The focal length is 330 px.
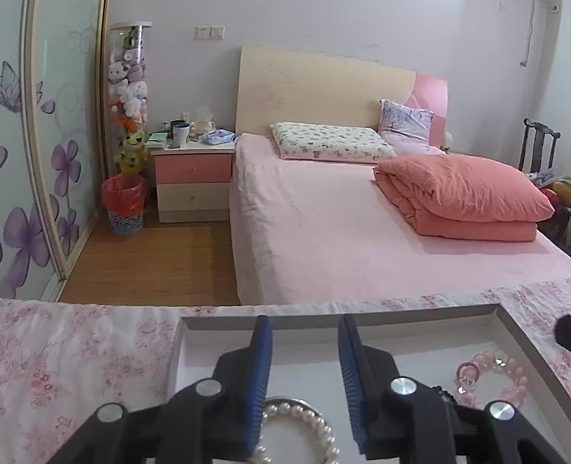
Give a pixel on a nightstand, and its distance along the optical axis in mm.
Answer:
(191, 183), 1803 mm

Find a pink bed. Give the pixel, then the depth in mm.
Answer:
(350, 228), 1135 mm

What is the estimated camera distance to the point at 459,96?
218.5cm

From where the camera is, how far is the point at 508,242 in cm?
117.5

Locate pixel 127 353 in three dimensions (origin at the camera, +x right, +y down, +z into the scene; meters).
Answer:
(-0.140, 0.104, 0.250)

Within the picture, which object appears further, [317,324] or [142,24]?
[142,24]

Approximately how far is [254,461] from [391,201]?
1.32m

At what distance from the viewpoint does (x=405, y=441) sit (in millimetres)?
60

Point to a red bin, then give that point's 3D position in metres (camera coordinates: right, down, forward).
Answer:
(124,205), at (-0.879, -0.152, 1.646)

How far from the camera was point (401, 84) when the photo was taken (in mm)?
2008

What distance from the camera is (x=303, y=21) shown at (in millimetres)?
1769

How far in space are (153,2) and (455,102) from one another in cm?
228.5

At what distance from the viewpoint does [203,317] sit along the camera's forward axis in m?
0.26

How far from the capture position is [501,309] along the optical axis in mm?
296

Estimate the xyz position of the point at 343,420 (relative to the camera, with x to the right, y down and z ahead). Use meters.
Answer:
(0.042, 0.142, 0.215)

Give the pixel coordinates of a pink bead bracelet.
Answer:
(516, 382)

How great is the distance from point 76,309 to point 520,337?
45.9 centimetres

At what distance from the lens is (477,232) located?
3.681ft

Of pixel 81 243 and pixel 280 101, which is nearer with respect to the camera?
pixel 81 243

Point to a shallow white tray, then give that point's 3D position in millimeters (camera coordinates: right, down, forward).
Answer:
(541, 373), at (246, 135, 223)

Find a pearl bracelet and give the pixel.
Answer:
(300, 452)

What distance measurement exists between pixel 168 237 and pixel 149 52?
115.6cm

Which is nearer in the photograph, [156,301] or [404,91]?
[156,301]
